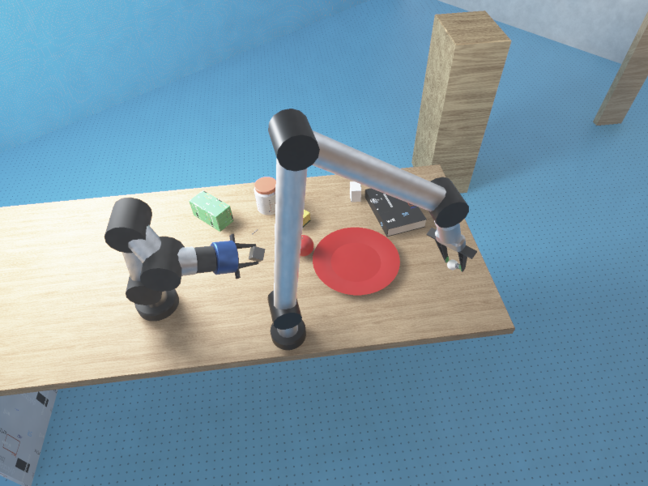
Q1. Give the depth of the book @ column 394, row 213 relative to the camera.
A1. 1.45 meters

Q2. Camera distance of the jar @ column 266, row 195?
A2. 1.44 meters

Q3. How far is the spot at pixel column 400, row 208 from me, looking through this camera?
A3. 1.47 meters

